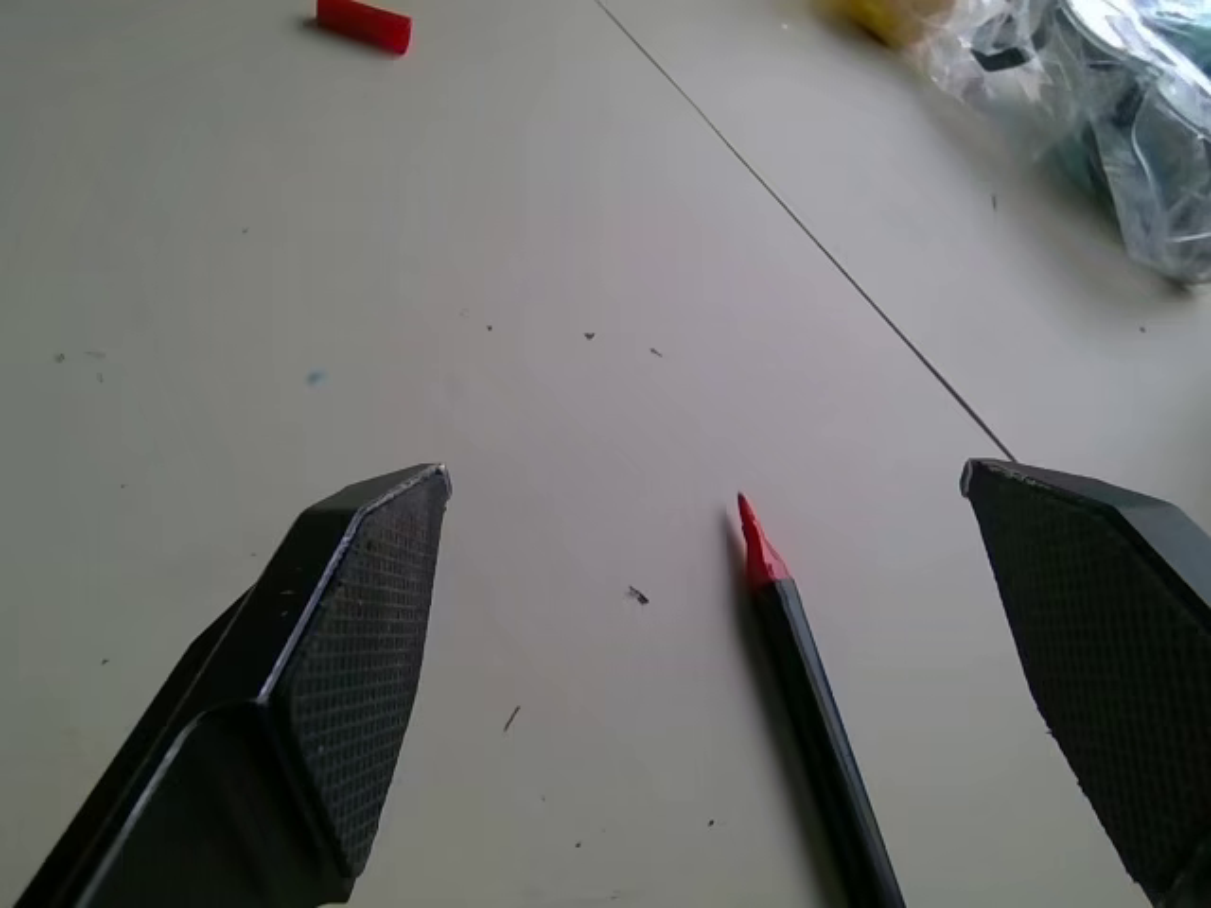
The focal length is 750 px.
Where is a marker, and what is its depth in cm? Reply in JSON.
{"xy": [803, 683], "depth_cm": 17.2}
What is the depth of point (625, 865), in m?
0.144
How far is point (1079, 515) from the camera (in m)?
0.076
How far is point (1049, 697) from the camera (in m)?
0.083
